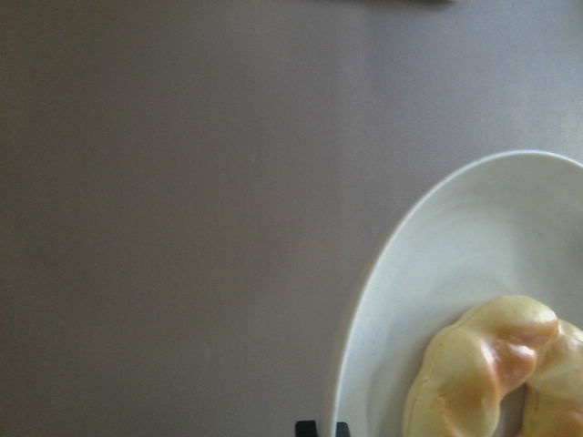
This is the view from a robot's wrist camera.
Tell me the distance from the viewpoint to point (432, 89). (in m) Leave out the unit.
0.403
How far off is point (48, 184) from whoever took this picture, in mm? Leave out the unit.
276
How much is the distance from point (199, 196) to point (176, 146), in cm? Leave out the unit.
4.0
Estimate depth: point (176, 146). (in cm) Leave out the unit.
30.9
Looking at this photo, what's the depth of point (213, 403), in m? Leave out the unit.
0.326
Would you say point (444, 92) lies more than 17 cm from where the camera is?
yes
